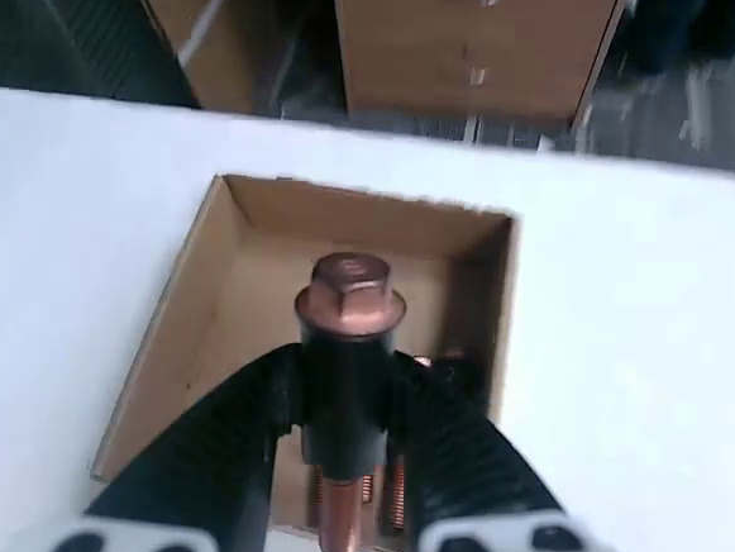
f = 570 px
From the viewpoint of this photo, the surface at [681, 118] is 54 inches away.
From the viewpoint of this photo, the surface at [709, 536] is 10 inches away.
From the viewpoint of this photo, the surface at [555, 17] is 49 inches away.
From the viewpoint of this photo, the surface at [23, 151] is 16 inches away.
